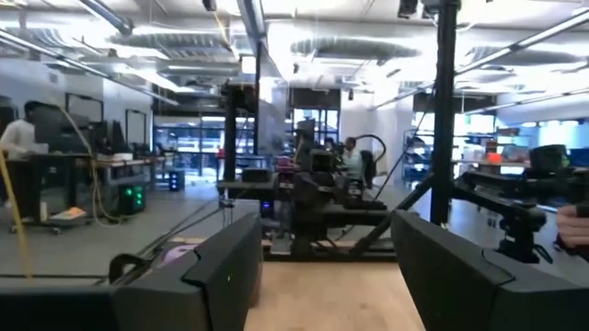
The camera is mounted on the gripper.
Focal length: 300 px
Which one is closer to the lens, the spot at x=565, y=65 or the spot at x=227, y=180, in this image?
The spot at x=227, y=180
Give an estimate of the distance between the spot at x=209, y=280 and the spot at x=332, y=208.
105.3 centimetres
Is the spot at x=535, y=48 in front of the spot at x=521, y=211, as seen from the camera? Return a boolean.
False
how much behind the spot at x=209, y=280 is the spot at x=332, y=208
103.6 centimetres
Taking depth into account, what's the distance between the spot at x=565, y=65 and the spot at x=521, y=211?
573.4 centimetres
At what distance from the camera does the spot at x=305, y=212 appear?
78.1 centimetres
